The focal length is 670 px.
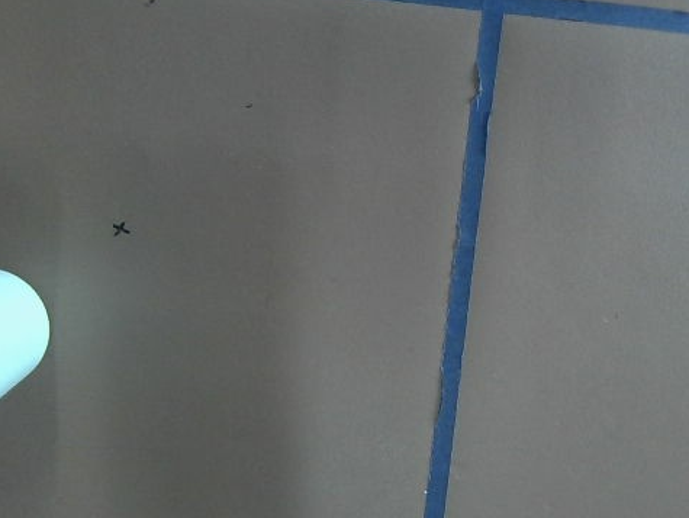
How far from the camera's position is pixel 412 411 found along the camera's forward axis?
330 mm

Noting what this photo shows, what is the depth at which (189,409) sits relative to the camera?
335mm

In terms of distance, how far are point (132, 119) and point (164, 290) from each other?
82 millimetres

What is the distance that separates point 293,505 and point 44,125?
8.62 inches

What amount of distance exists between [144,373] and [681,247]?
0.885 ft

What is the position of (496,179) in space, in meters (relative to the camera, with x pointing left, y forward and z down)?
(-0.073, 0.319, -0.038)

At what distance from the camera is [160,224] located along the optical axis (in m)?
0.328

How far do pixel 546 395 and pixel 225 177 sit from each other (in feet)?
0.621

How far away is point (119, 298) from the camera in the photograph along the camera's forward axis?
13.07 inches

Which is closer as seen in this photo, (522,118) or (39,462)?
(522,118)

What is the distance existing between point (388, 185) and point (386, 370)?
0.091 metres

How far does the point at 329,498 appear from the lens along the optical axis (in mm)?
336

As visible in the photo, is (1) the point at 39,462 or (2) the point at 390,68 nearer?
(2) the point at 390,68

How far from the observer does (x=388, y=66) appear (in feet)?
1.040

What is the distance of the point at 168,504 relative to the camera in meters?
0.340

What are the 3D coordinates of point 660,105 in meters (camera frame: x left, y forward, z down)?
(-0.151, 0.313, -0.074)

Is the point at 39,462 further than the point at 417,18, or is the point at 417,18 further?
the point at 39,462

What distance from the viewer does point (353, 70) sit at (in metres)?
0.318

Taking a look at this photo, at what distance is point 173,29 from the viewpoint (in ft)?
1.050

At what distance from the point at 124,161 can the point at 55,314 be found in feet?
0.266

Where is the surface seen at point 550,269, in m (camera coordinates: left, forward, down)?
(-0.101, 0.322, 0.005)
